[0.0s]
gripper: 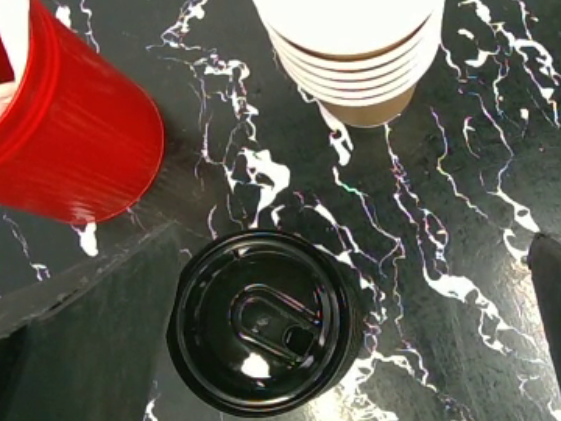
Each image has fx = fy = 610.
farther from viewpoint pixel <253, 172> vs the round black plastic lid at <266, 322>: Pixel <253, 172>
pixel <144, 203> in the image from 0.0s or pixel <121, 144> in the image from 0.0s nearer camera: Pixel <121, 144> in the image from 0.0s
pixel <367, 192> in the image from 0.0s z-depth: 0.392 m
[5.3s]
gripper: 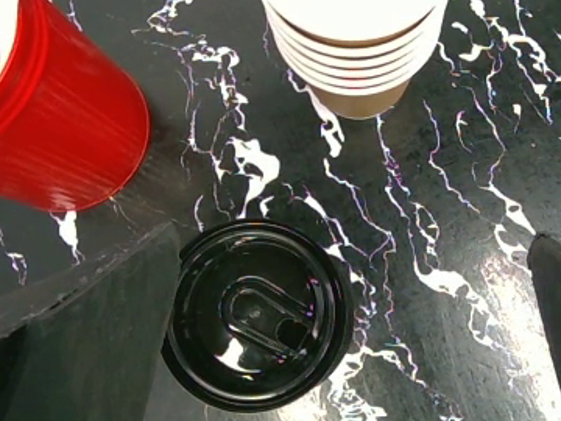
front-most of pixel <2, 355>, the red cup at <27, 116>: Pixel <2, 355>
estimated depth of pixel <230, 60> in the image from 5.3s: 0.412 m
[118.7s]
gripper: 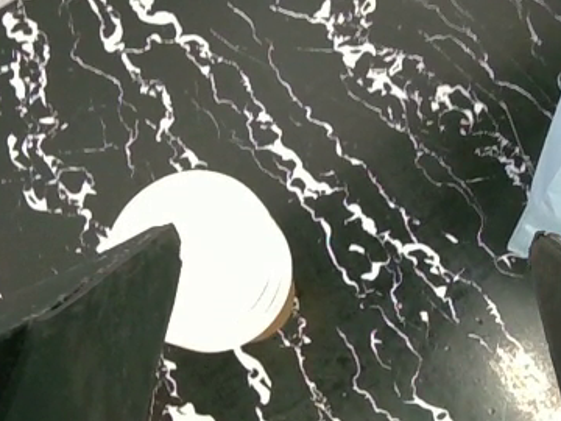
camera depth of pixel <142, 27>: 0.543 m
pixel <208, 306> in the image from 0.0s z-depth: 0.311 m
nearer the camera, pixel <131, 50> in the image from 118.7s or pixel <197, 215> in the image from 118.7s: Pixel <197, 215> in the image from 118.7s
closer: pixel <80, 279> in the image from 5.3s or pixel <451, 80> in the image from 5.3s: Pixel <80, 279> in the image from 5.3s
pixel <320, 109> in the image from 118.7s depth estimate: 0.485 m
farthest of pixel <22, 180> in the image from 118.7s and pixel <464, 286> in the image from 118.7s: Pixel <22, 180> in the image from 118.7s
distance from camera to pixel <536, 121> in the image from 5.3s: 0.376 m
